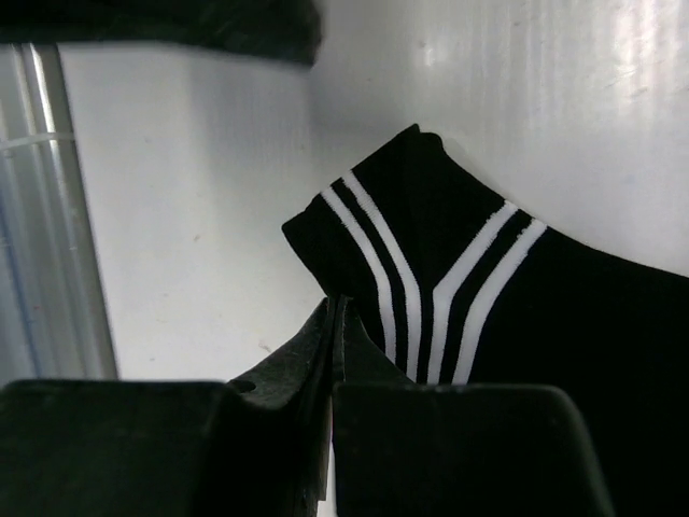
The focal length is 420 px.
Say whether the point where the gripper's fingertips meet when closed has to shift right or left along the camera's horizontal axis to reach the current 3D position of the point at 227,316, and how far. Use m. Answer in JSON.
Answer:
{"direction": "left", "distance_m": 0.052}

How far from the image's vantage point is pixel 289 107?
156 millimetres

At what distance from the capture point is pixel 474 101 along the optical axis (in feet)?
0.417

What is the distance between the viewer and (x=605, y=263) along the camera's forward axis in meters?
0.119

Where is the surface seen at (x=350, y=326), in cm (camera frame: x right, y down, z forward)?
(-0.1, 1.9, 11.4)

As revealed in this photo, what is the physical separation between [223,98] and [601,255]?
0.147 meters

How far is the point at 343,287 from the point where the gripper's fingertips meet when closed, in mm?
9

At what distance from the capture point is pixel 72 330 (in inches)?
9.83

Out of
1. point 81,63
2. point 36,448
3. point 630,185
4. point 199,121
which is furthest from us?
point 81,63

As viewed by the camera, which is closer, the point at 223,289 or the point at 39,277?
the point at 223,289

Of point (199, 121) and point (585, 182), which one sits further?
point (199, 121)

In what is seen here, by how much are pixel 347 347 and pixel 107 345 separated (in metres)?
0.201

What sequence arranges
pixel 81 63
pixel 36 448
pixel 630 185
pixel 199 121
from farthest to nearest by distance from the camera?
pixel 81 63, pixel 199 121, pixel 630 185, pixel 36 448

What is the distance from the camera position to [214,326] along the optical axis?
198mm

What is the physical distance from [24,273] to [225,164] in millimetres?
178

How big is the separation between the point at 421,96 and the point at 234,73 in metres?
0.077

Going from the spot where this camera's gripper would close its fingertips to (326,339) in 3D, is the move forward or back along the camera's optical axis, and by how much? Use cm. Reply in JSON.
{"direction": "back", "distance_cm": 4.5}

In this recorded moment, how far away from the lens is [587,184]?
118 mm

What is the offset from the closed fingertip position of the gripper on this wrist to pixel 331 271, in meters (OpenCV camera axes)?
(-0.003, -0.013, 0.006)

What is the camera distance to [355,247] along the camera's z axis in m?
0.148

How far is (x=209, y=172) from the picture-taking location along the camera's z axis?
0.592 ft

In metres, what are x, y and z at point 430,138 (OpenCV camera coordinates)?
(0.024, -0.037, 0.134)

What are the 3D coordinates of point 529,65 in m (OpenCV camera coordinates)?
(0.050, -0.054, 0.119)

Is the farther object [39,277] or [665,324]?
[39,277]

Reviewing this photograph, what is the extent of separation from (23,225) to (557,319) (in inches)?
11.29

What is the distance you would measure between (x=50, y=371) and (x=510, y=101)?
1.002ft

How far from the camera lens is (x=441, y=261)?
135 millimetres
